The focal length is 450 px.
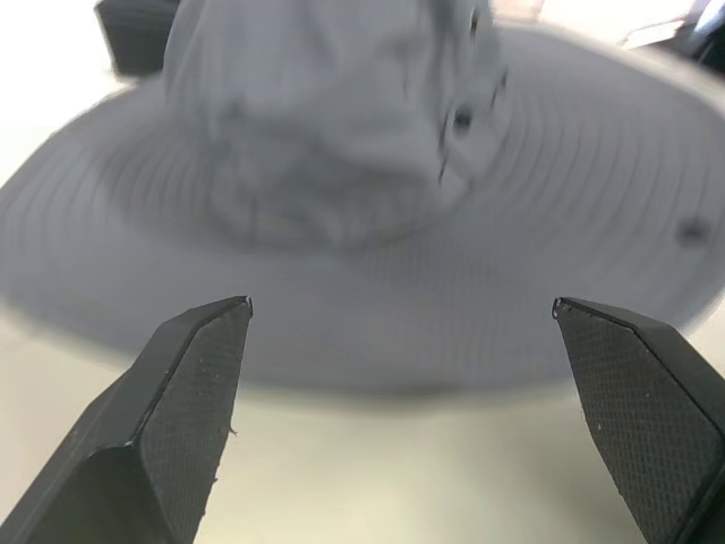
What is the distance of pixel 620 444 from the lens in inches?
3.09

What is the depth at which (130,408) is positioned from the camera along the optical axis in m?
0.060

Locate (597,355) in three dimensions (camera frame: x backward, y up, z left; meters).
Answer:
(-0.086, -0.016, -0.046)

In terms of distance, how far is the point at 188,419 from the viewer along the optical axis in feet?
0.227

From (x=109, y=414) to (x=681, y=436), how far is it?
0.080m

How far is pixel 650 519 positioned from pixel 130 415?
3.14 inches

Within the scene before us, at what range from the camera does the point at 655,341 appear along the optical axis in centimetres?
7.3

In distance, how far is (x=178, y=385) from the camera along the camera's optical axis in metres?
0.066

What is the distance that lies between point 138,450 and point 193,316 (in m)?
0.028

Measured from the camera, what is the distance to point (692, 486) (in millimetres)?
61

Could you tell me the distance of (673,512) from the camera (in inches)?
2.55

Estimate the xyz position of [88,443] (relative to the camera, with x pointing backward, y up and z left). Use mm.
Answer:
(-56, -22, 35)

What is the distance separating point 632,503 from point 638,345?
2.7 cm

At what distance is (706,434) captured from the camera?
6.0cm

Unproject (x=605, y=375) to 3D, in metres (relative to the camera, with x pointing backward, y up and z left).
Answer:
(-0.083, -0.019, -0.046)

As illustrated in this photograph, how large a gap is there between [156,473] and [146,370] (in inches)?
0.59

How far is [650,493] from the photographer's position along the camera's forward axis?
0.230ft
